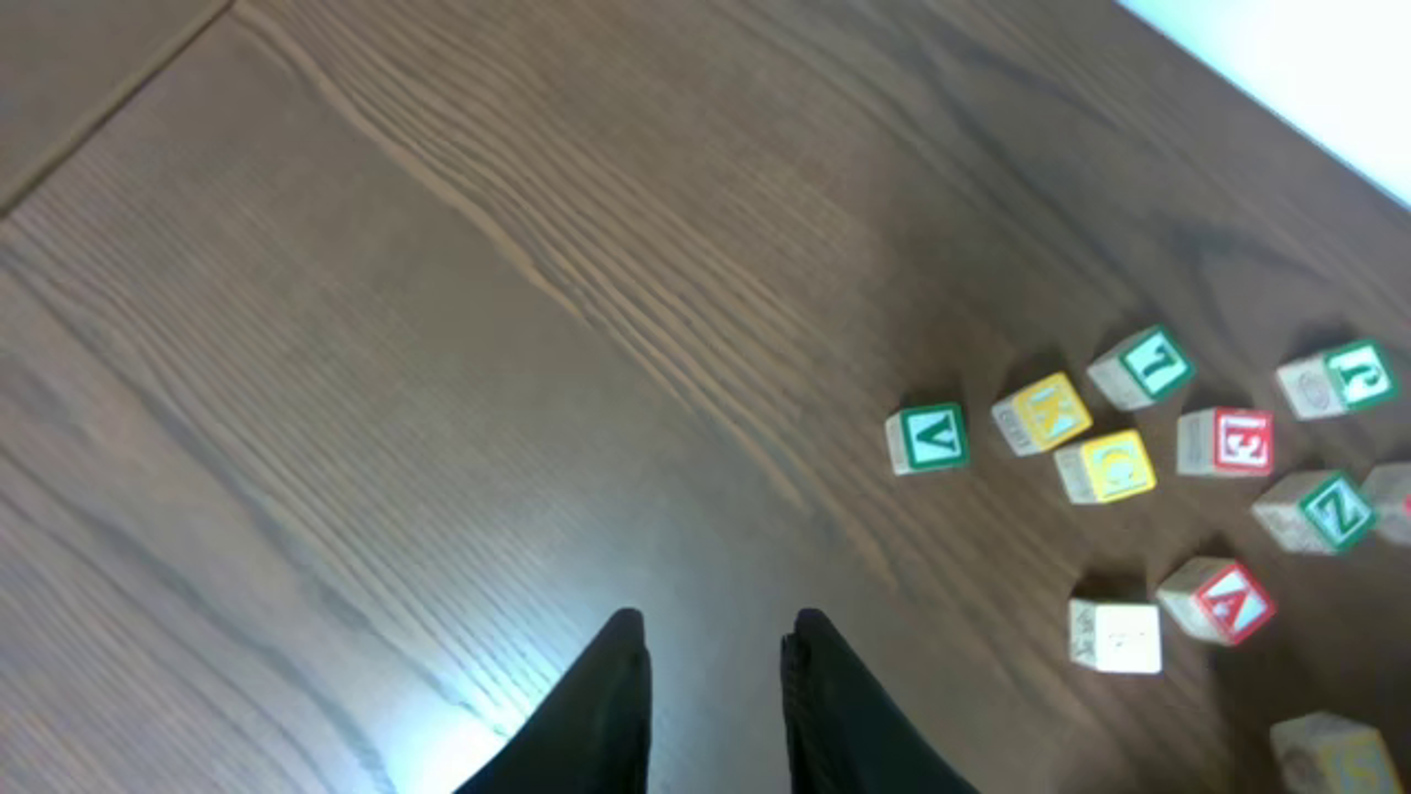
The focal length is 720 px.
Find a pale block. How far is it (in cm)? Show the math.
Position in the image: (1114, 629)
Opposite edges: (1113, 672), (1117, 604)
Size in pixels = sqrt((1117 - 1113)**2 + (672 - 604)**2) = 68 px
Real size ~ 3.1 cm
Distance = focal length * real size / size in pixels = 720 * 3.1 / 68 = 32.8 cm
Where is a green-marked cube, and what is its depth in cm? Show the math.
Position in the image: (929, 444)
Opposite edges: (890, 443), (964, 433)
Size in pixels = sqrt((964 - 890)**2 + (443 - 433)**2) = 75 px
Real size ~ 3.6 cm
Distance = focal length * real size / size in pixels = 720 * 3.6 / 75 = 34.6 cm
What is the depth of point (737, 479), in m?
0.38
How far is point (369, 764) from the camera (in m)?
0.36
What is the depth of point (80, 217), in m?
0.41
